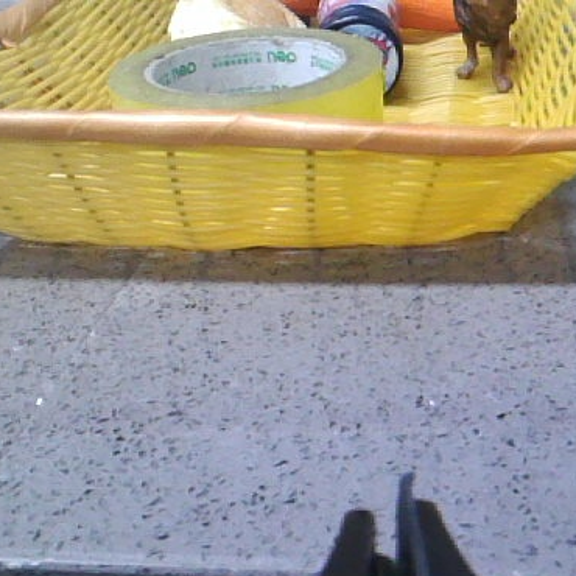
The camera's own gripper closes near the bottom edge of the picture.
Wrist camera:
- What lateral offset separates the yellow basket located at (273, 179) from the gripper's fingertips in inches?
- Roughly 1.6 in left for the yellow basket located at (273, 179).
- up or down, tool frame, gripper line to the yellow basket located at (273, 179), how far
I need it in inches.
- Should be 1.4 in up.
- The yellow basket located at (273, 179): still ahead of the fingertips after they advance 3 in in the direction they face? (yes/no)
- yes
